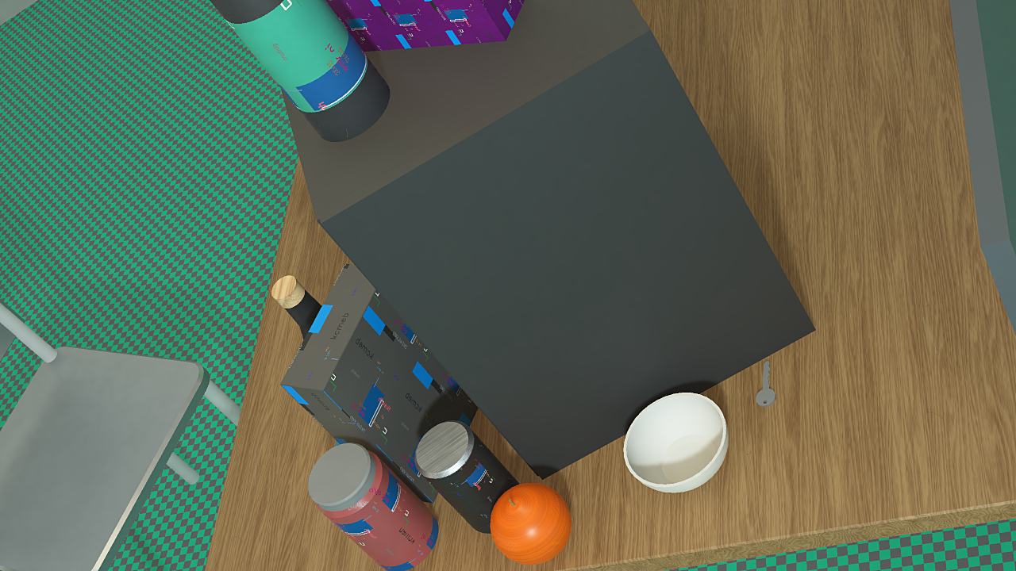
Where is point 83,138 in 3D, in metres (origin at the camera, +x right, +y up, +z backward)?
(-1.145, 0.397, -4.239)

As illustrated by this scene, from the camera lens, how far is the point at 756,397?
61.25 inches

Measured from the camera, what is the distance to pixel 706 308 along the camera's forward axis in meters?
1.51

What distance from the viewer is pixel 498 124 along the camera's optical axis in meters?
1.30

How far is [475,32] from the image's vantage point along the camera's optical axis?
1.36 m

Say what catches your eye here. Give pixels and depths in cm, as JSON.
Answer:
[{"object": "bowl", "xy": [677, 442], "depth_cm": 156.4}, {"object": "key", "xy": [766, 390], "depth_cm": 155.5}]

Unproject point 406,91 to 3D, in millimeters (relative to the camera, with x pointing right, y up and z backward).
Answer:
(-89, 170, -1378)

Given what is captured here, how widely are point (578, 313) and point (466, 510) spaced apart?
246 mm

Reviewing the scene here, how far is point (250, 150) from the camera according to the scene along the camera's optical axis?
3.85 m

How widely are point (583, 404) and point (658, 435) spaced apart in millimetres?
83

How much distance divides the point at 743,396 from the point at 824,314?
0.12 m

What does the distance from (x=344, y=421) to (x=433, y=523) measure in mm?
156

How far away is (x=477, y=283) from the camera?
1.41 m

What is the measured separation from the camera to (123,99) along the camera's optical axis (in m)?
4.26

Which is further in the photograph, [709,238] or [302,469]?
[302,469]

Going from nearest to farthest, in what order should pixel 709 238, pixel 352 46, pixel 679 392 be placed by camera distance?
1. pixel 352 46
2. pixel 709 238
3. pixel 679 392

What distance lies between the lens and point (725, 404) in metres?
1.57

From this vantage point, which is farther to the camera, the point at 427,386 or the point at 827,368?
the point at 427,386
